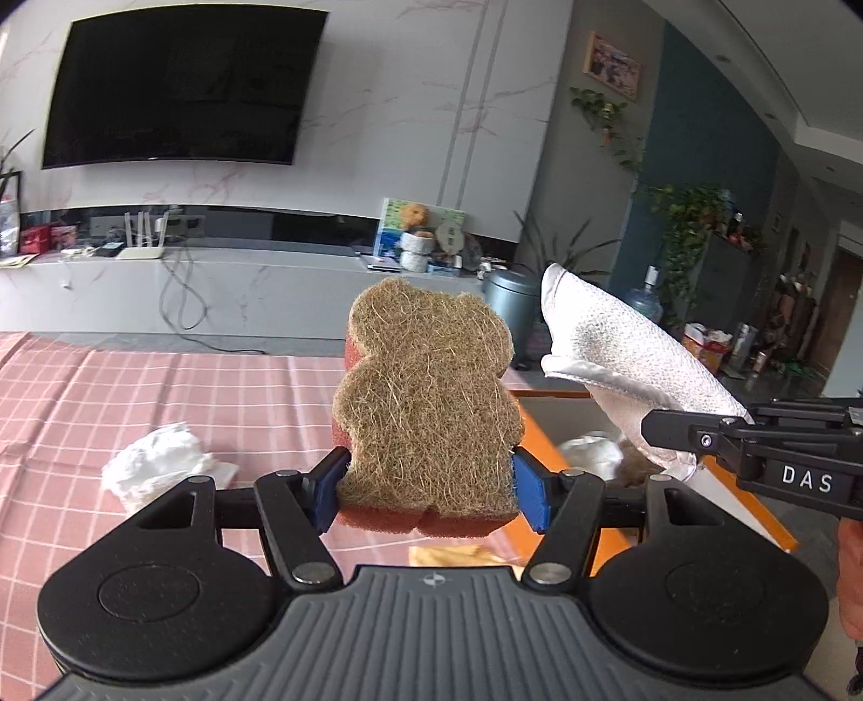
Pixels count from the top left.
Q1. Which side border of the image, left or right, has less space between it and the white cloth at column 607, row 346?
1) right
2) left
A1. 1

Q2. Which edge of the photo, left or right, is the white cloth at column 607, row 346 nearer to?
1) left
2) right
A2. 2

